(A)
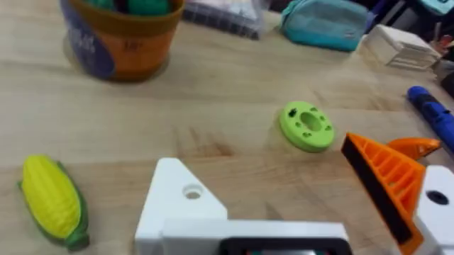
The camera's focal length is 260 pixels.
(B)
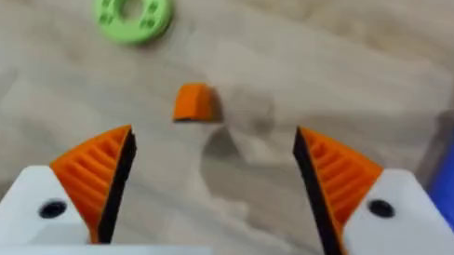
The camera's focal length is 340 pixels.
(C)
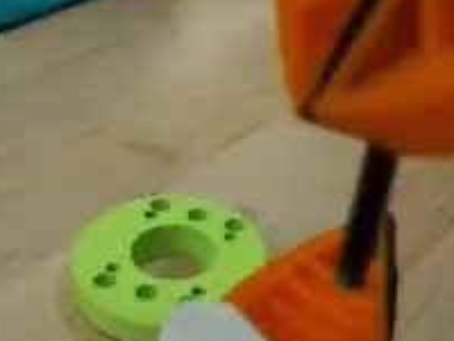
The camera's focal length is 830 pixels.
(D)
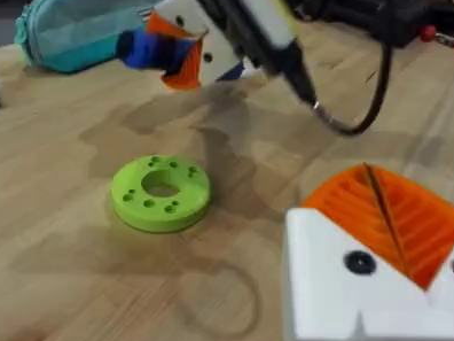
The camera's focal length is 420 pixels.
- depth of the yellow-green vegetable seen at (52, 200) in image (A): 20.0 cm
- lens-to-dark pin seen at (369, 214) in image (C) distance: 11.1 cm
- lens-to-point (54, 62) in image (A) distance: 31.9 cm
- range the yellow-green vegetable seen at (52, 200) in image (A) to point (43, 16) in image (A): 29.1 cm
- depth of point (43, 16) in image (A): 36.0 cm
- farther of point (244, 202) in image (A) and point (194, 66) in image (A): point (194, 66) in image (A)
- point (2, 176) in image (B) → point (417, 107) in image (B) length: 48.6 cm
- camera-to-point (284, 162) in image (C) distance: 49.0 cm
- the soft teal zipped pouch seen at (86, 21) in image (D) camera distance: 57.7 cm
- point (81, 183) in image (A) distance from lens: 24.7 cm
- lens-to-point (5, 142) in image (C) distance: 49.4 cm
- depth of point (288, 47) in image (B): 37.3 cm
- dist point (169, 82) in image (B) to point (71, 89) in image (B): 12.4 cm
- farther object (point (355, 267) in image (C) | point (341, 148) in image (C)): point (341, 148) in image (C)
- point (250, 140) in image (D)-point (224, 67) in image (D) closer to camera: point (224, 67) in image (D)
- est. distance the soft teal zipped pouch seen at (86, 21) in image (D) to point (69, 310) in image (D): 40.8 cm
